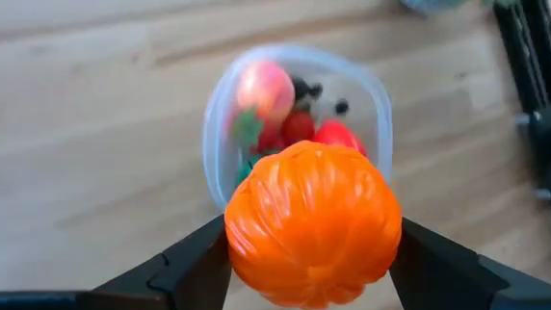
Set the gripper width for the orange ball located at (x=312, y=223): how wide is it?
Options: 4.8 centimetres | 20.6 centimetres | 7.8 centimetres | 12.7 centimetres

4.8 centimetres

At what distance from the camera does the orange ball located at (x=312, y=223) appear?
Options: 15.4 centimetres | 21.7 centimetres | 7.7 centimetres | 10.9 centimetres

7.7 centimetres

